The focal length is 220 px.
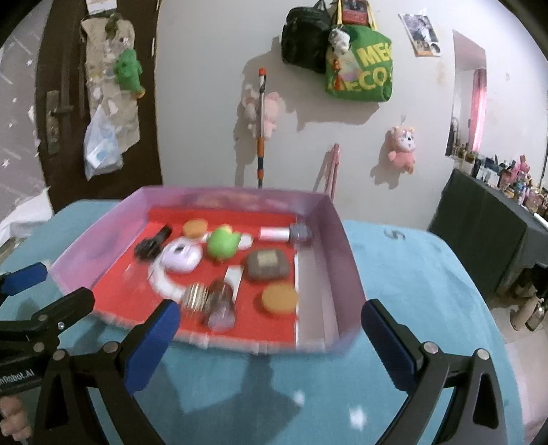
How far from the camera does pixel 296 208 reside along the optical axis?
33.2 centimetres

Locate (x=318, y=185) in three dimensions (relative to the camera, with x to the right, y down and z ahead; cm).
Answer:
(24.6, -20.5, 120.0)

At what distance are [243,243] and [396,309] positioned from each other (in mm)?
221

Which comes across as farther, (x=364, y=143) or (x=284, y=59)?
(x=364, y=143)

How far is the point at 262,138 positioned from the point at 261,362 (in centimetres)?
97.1

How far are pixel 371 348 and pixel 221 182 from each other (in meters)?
1.224

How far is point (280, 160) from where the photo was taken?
1.159 m

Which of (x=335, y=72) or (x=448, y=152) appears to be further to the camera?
(x=448, y=152)

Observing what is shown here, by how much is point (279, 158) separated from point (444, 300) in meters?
1.055

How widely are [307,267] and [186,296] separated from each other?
153 millimetres

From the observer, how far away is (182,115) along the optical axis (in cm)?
108.5

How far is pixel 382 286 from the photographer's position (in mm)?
248

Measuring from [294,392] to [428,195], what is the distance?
137.3 cm

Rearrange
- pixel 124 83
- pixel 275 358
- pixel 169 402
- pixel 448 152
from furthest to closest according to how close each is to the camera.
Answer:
1. pixel 448 152
2. pixel 124 83
3. pixel 275 358
4. pixel 169 402

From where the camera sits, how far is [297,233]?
30.5 cm

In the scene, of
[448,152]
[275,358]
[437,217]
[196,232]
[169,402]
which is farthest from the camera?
[437,217]

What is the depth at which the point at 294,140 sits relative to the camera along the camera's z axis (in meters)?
1.095

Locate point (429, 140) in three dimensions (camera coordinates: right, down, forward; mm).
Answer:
(873, -476, 946)

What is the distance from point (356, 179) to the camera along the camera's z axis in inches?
45.08

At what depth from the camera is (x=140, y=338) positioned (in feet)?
0.214

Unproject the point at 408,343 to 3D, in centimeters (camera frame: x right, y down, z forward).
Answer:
(5.2, 4.5, 6.3)

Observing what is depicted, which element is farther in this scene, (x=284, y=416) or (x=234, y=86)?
(x=234, y=86)

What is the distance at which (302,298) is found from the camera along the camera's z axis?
0.233 m
